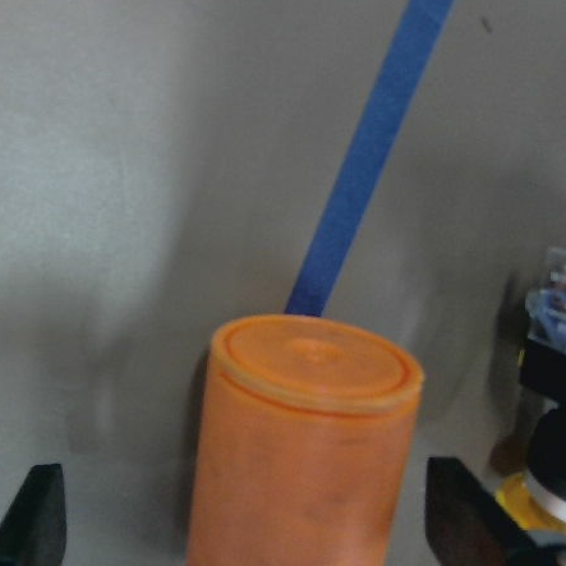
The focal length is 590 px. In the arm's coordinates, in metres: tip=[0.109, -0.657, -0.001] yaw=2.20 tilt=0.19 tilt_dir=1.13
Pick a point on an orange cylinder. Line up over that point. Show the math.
Orange cylinder: at (311, 409)
Spot straight below the gripper: (237, 466)
Offset right in the picture ≈ 0.008 m
Offset up in the picture ≈ 0.040 m
Picture right, in the arm's axes = (cos(yaw), sin(yaw)) = (cos(2.20), sin(2.20)) = (-0.589, 0.808)
Picture up, in the arm's axes = (-sin(yaw), cos(yaw)) = (-0.808, -0.589)
Move = offset right · picture right + offset up · picture up = 0.008 · (-0.589, 0.808) + 0.040 · (-0.808, -0.589) = (-0.037, -0.017) m
Goal = tip + move = (0.109, -0.657) + (-0.037, -0.017) = (0.072, -0.674) m
Distance to move = √((-0.037)² + (-0.017)²) = 0.041 m
Lined up already (within 0.02 m)? 0.041 ≥ 0.02, so no
